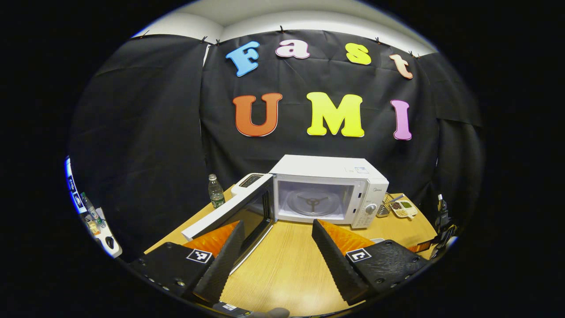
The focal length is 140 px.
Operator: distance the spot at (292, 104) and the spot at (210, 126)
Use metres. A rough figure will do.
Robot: My estimate is 0.53 m.
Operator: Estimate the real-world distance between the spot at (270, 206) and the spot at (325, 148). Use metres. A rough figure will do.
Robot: About 0.50 m.
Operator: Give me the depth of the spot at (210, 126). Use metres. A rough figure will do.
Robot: I'd estimate 0.79 m.
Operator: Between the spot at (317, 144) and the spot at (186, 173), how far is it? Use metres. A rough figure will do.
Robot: About 0.82 m.
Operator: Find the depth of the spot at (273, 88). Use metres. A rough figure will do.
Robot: The spot at (273, 88) sits about 0.73 m away.
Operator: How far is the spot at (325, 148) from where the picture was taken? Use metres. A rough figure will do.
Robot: 0.77 m, roughly.
